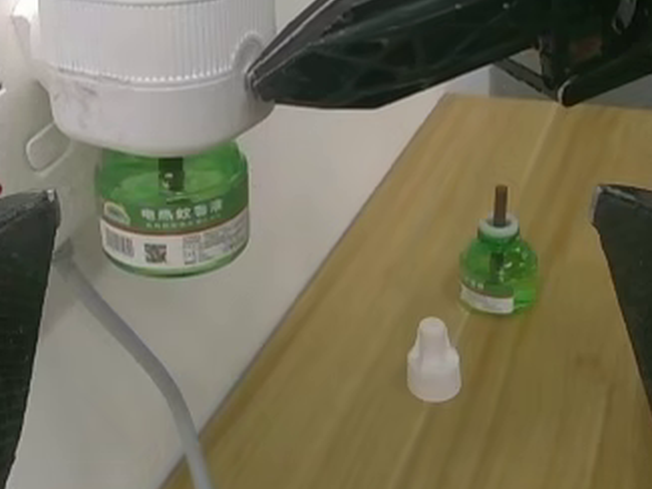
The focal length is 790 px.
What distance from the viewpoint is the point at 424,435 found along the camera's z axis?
0.413 m

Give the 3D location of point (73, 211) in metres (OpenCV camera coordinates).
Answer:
(-0.082, -0.011, 0.250)

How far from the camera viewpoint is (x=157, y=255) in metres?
0.210

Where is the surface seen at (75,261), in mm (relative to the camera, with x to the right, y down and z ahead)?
(-88, 6, 273)

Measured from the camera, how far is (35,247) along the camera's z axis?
9.0cm

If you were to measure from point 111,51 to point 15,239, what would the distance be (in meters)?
0.106

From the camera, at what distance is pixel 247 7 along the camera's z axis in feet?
0.595

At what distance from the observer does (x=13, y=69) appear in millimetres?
211

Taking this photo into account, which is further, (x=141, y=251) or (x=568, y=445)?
(x=568, y=445)

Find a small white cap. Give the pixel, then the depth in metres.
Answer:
(430,357), 0.415 metres

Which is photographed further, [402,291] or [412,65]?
[402,291]

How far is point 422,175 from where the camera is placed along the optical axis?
0.614m

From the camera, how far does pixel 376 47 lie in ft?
0.587

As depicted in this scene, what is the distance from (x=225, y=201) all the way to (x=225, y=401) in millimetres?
233

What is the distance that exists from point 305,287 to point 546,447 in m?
0.174

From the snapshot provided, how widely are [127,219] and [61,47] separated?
48mm

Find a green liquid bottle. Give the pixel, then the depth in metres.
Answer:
(169, 209), 0.204 metres

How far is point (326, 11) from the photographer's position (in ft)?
0.605
